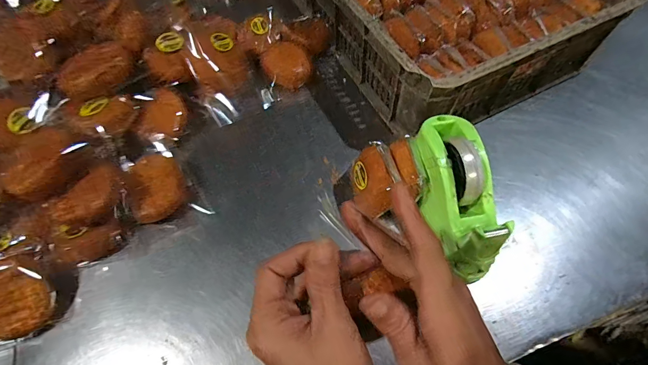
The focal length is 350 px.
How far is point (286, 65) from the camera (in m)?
0.610
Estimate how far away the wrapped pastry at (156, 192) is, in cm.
50.5
